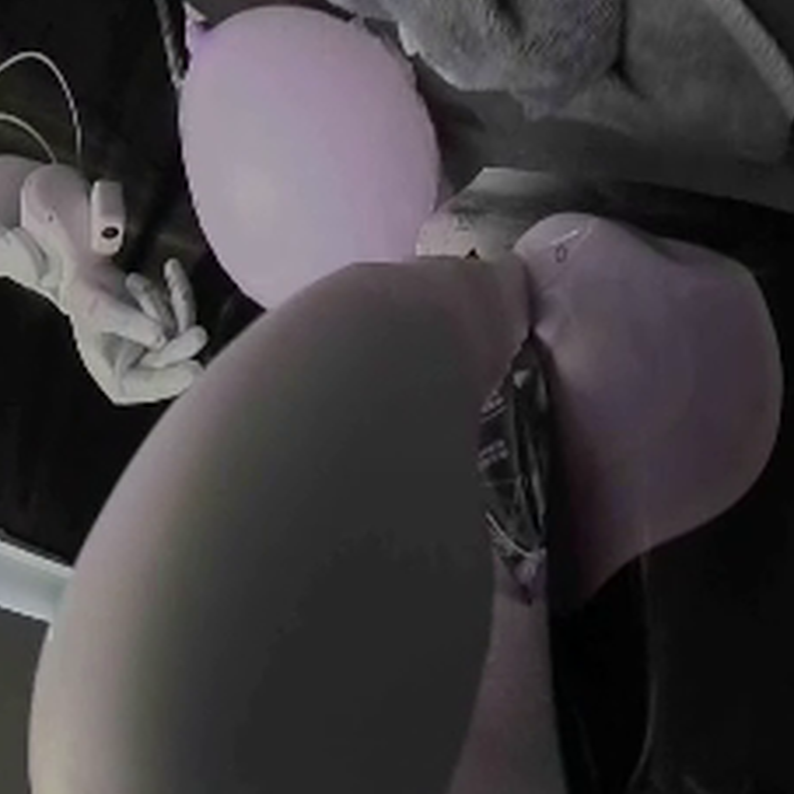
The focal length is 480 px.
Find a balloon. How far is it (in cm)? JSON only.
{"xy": [309, 145], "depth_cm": 24.2}
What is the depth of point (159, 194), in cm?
119.8
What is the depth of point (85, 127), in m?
1.063
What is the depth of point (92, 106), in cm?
104.8
